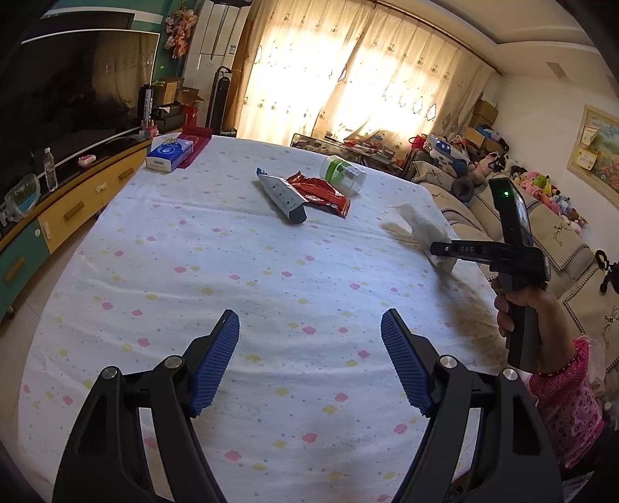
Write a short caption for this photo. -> Gripper over a cloth-covered living room table
Give me the depth of the blue tissue box at 170,154. Report lengths in centimetres. -> 30.4 cm
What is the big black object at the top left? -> It is a flat-screen television.
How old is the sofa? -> Can't tell from the photo.
depth from camera for the point at 423,228
Report lengths in centimetres. -> 32.3 cm
